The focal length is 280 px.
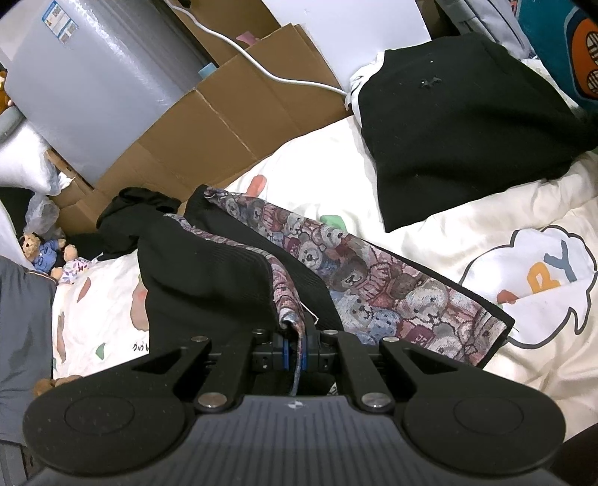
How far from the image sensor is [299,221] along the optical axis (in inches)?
12.45

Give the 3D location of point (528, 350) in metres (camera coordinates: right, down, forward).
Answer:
(0.164, 0.068, 0.141)

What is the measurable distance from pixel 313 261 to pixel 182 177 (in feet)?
1.579

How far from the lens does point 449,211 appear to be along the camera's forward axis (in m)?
0.236

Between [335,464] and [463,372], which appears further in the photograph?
[463,372]

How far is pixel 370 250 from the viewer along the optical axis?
0.803 ft

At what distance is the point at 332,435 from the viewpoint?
0.153ft

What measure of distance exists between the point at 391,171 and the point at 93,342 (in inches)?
27.30

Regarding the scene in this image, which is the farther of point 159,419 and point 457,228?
point 457,228

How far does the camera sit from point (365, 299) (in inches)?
8.76

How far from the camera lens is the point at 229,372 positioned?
0.069 m

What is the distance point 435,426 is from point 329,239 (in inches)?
9.41

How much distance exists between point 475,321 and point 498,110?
198 mm

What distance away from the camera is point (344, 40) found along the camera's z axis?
358mm

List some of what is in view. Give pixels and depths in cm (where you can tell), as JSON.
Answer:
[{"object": "white cable", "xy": [262, 70]}, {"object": "small toy bear", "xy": [41, 251]}, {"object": "silver cabinet", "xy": [93, 86], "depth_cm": 45.8}, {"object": "folded black garment", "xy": [467, 131], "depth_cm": 21.5}]

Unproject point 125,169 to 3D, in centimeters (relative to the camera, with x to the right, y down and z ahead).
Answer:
(-44.7, -22.4, 61.5)

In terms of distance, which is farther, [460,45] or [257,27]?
[257,27]

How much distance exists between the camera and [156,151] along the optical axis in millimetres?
562
